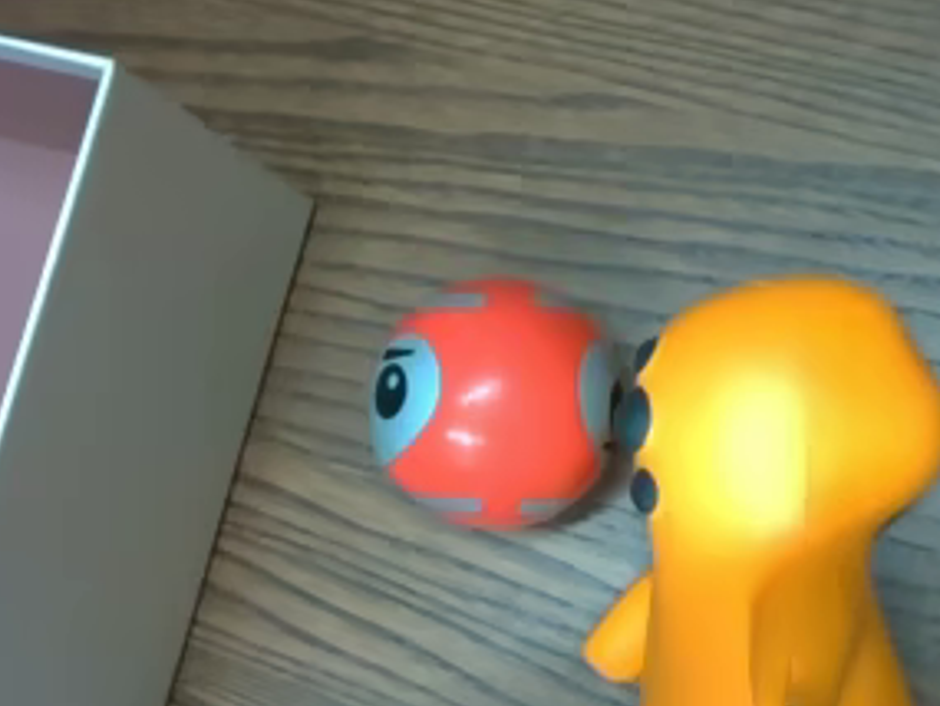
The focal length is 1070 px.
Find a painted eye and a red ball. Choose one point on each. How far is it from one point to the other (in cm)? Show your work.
Painted eye: at (410, 377), depth: about 23.2 cm
Red ball: at (489, 394), depth: about 23.0 cm
Difference in the image plane: about 1.8 cm
Depth difference = 23.2 - 23.0 = 0.2 cm
Total distance = sqrt(difference in the image plane^2 + depth difference^2) = sqrt(1.8^2 + 0.2^2) = 1.8 cm
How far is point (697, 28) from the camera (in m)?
0.292
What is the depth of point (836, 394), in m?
0.213
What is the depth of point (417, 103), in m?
0.303
